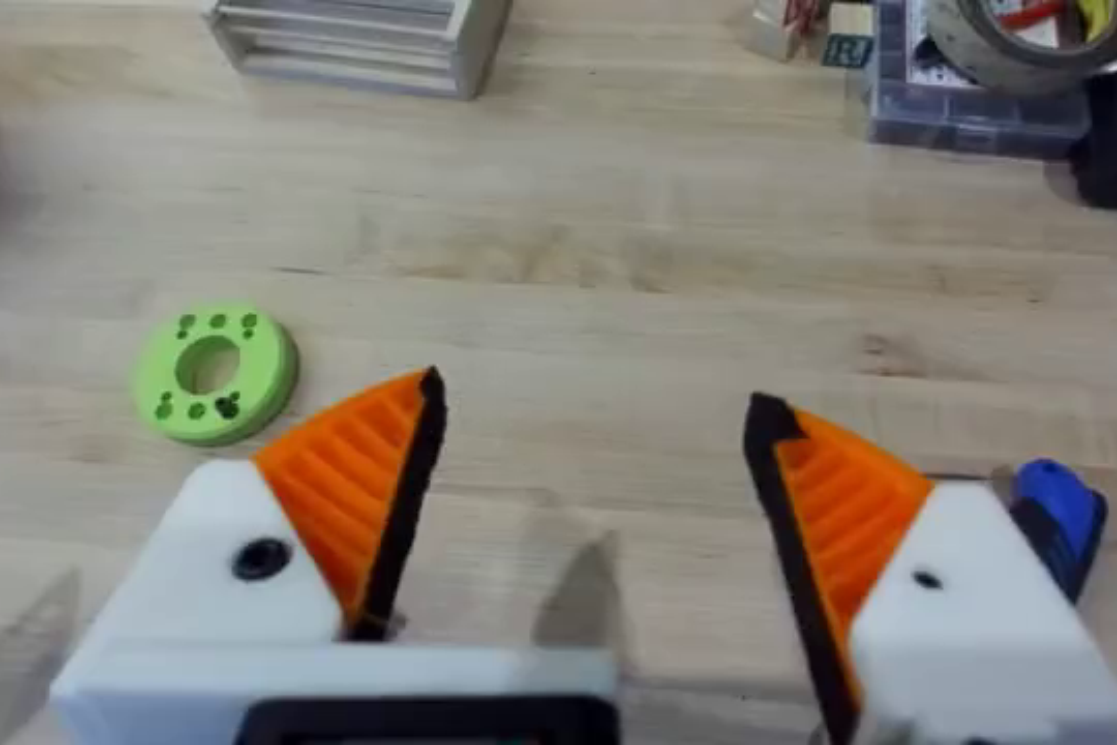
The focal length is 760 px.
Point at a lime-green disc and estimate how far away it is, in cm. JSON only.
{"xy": [199, 414], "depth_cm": 43.7}
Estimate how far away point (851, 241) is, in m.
0.477
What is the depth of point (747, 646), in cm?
38.3
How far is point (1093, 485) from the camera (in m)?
0.408
